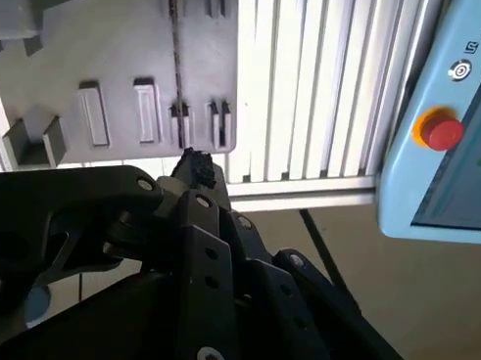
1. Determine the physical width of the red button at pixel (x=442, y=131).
about 3.1 cm
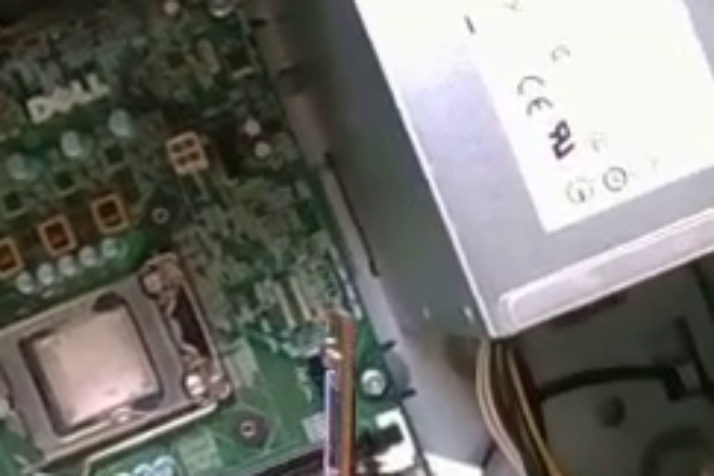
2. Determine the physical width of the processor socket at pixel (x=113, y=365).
about 6.6 cm
